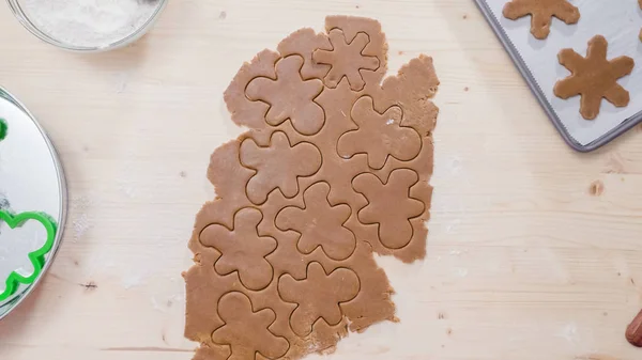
To grasp the gingerbread man cutout at (379, 135), what opening width is needed?
1) 37 millimeters 2) 63 millimeters
=> 2
Along the viewing direction, how far away is the gingerbread man cutout at (379, 135)?
1) 784 millimeters 2) 463 millimeters
=> 1
